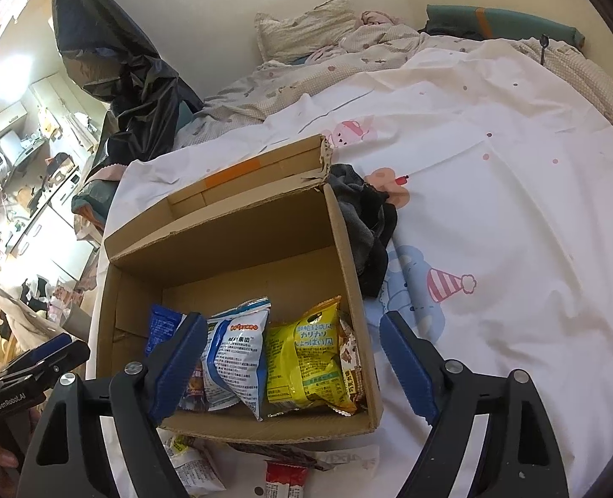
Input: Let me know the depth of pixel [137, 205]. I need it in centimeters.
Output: The camera is 50.0 cm from pixel [137, 205].
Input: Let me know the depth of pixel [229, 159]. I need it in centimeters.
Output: The camera is 65.8 cm from pixel [229, 159].
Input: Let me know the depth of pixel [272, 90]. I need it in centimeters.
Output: The camera is 79.8 cm from pixel [272, 90].
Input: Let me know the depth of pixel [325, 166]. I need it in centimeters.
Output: The camera is 21.0 cm from pixel [325, 166].
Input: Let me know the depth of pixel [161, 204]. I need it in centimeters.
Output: The camera is 39.0 cm from pixel [161, 204].
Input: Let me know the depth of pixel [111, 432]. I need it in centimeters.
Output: The camera is 23.6 cm from pixel [111, 432].
